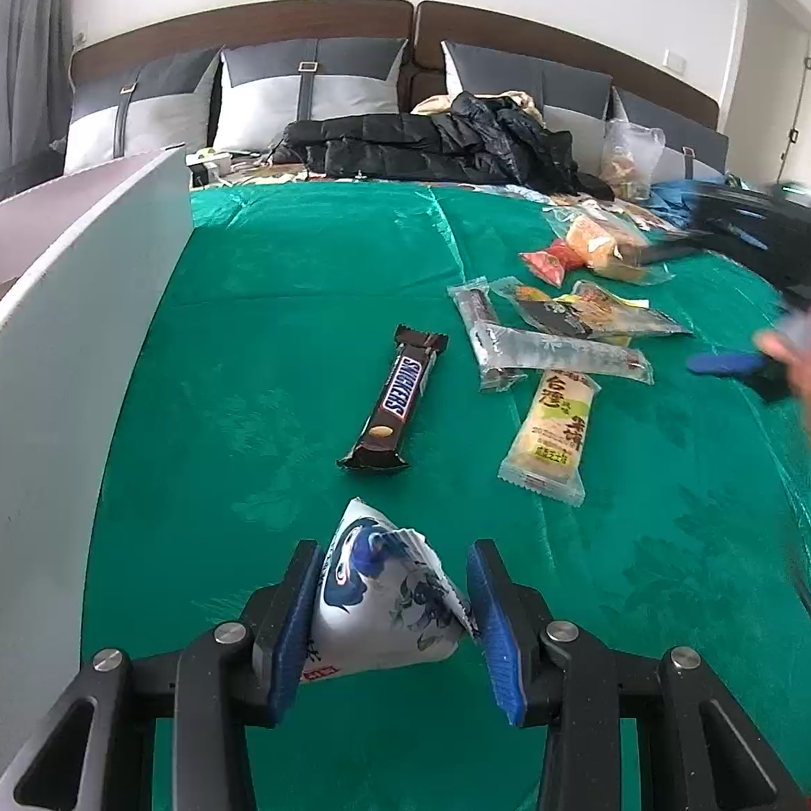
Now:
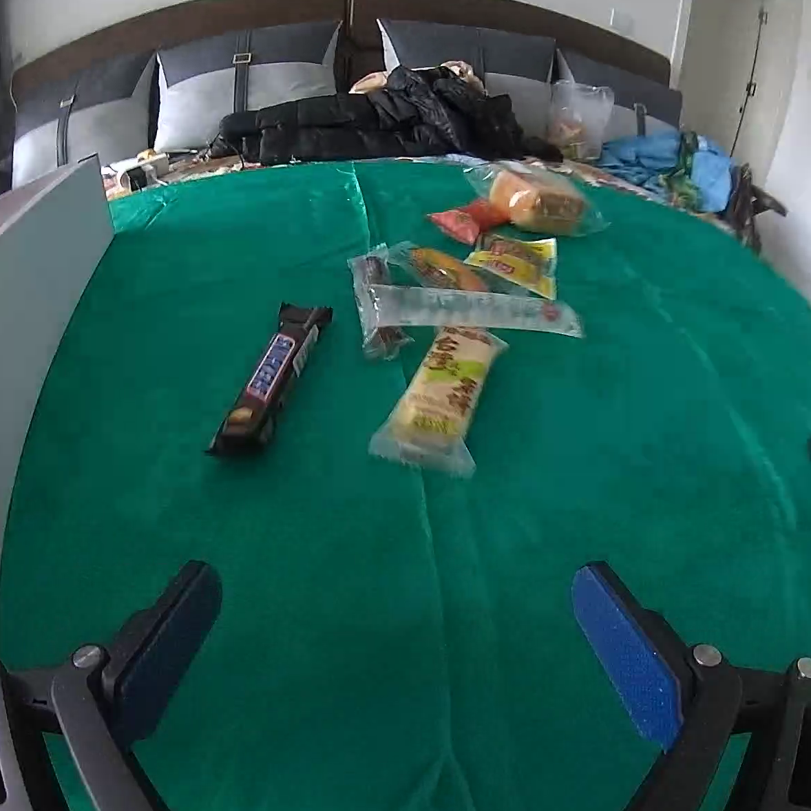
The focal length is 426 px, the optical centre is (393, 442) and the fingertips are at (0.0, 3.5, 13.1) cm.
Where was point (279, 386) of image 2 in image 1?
[411, 407]
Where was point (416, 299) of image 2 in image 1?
[530, 344]
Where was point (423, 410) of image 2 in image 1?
[544, 443]
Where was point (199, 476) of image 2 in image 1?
[330, 485]
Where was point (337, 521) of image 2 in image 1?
[471, 538]
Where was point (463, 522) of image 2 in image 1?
[577, 545]
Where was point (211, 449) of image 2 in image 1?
[346, 460]
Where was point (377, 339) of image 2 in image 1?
[494, 372]
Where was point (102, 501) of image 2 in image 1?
[221, 500]
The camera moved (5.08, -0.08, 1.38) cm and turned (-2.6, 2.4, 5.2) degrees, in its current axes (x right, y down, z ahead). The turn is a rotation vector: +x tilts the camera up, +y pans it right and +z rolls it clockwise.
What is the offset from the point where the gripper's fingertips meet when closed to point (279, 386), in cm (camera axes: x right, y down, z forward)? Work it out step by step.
Same point in image 1: (411, 407)
Lens distortion: small
Without the rotation = (411, 407) rotated by (2.6, -2.4, -5.2) degrees = (389, 387)
Shift in x = 389 - 279 = 110 px
Pixels from centre = 389 - 393 = -4 px
Depth = (focal length * move right - pixels from centre * move ahead) / shift = (426 * 5.08 - (-4) * 1.38) / 110 = (2164.08 - (-5.52)) / 110 = 2169.6 / 110 = 19.7 cm
Right of the camera = (x - centre x) * depth / focal length = (279 - 393) * 19.7 / 426 = -5.3 cm
Down from the camera = (y - centre y) * depth / focal length = (386 - 442) * 19.7 / 426 = -2.6 cm
Offset = (right, down, depth) - fingertips = (-5.3, -2.6, 19.7) - (0.0, 3.5, 13.1) = (-5.3, -6.1, 6.6) cm
Between the fingers? no
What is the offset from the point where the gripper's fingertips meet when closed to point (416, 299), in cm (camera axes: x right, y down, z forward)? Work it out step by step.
Same point in image 1: (530, 344)
Lens distortion: too large to triangulate
Depth: about 21.2 cm
Right of the camera: about 1.2 cm
Down from the camera: about -7.4 cm
Offset = (right, down, depth) - fingertips = (1.2, -7.4, 21.2) - (0.0, 3.5, 13.1) = (1.2, -10.9, 8.1) cm
Between the fingers? no
